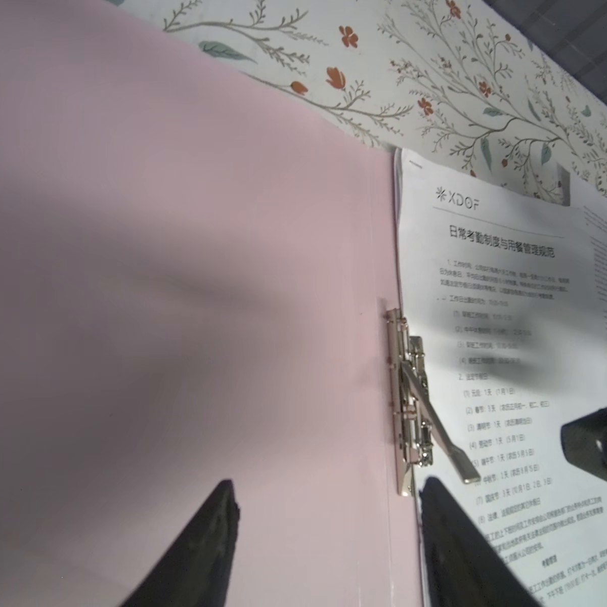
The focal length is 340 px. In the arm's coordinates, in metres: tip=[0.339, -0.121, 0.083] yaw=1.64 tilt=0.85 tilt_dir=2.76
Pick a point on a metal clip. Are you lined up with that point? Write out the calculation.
Metal clip: pixel (420, 426)
Going straight down, the gripper lands at: (255, 465)
Error right in the picture ≈ 0.092 m
Error up in the picture ≈ 0.013 m
Picture right, in the arm's axes = (cos(yaw), sin(yaw)) = (cos(1.64), sin(1.64)) = (-0.069, 0.998)
Picture up, in the arm's axes = (-sin(yaw), cos(yaw)) = (-0.998, -0.069)
Move = error right · picture right + error up · picture up = 0.092 · (-0.069, 0.998) + 0.013 · (-0.998, -0.069) = (-0.019, 0.091) m
New position = tip + move = (0.339, -0.121) + (-0.019, 0.091) = (0.320, -0.030) m
Length of the move = √((-0.019)² + 0.091²) = 0.093 m
Lined up (within 0.02 m)? 0.093 ≥ 0.02, so no
